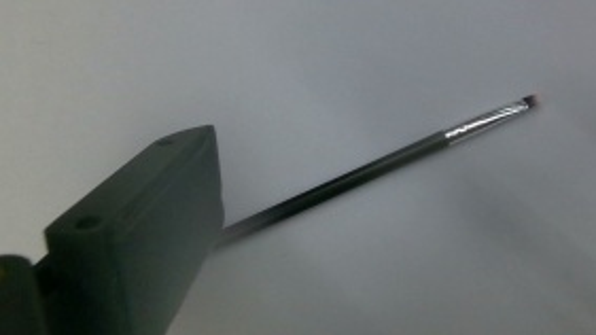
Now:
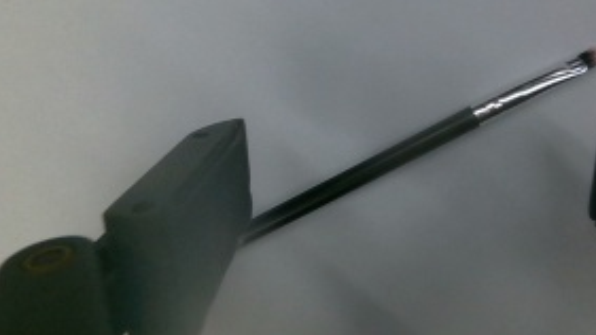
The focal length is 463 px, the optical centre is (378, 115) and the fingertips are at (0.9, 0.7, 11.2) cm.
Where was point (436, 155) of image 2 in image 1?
[412, 168]
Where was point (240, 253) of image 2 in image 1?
[212, 259]
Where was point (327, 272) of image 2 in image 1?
[309, 273]
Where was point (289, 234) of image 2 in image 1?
[267, 238]
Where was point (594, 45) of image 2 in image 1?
[534, 92]
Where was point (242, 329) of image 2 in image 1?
[218, 328]
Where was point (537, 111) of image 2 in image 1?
[493, 138]
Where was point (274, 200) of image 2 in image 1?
[253, 208]
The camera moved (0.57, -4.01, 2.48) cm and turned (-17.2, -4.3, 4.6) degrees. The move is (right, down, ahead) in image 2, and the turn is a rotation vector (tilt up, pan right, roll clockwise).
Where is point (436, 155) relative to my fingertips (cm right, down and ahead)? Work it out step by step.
Match in image 1: (412, 168)
Lens distortion: small
With the camera's turn undone = (412, 168) rotated by (17.2, 4.3, -4.6) degrees = (447, 23)
Disparity in y = 23 - 155 = -132 px
Pixels from centre = 23 - 115 = -92 px
Depth = (focal length × move down - pixels from centre × move ahead) / disparity = (463 × (-4.01) - (-92) × 2.48) / (-132) = (-1856.63 - (-228.16)) / (-132) = -1628.47 / (-132) = 12.3 cm
Right of the camera = (x - centre x) × depth / focal length = (436 - 378) × 12.3 / 463 = 1.5 cm
Down from the camera = (y - centre y) × depth / focal length = (155 - 115) × 12.3 / 463 = 1.1 cm
Offset = (right, down, depth) - fingertips = (1.5, 1.1, 12.3) - (0.9, 0.7, 11.2) = (0.6, 0.4, 1.1) cm
Would closing now pinch that exact spot? maybe
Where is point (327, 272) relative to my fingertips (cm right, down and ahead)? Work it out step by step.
Match in image 1: (309, 273)
Lens distortion: small
With the camera's turn undone = (309, 273) rotated by (17.2, 4.3, -4.6) degrees = (354, 131)
Disparity in y = 131 - 272 = -141 px
Pixels from centre = 131 - 115 = 16 px
Depth = (focal length × move down - pixels from centre × move ahead) / disparity = (463 × (-4.01) - 16 × 2.48) / (-141) = (-1856.63 - 39.68) / (-141) = -1896.31 / (-141) = 13.4 cm
Right of the camera = (x - centre x) × depth / focal length = (327 - 378) × 13.4 / 463 = -1.5 cm
Down from the camera = (y - centre y) × depth / focal length = (272 - 115) × 13.4 / 463 = 4.5 cm
Offset = (right, down, depth) - fingertips = (-1.5, 4.5, 13.4) - (0.9, 0.7, 11.2) = (-2.4, 3.8, 2.2) cm
Would closing now pinch that exact spot? no
